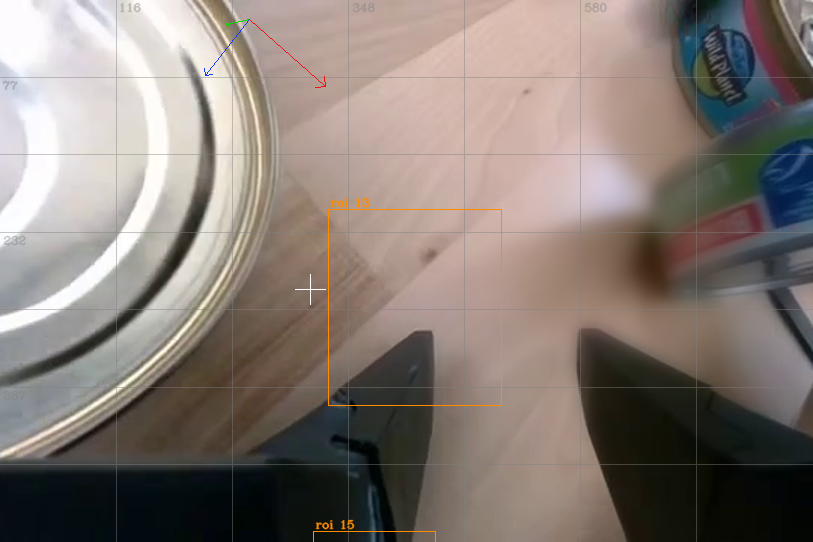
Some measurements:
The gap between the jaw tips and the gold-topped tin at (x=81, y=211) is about 0.087 m.
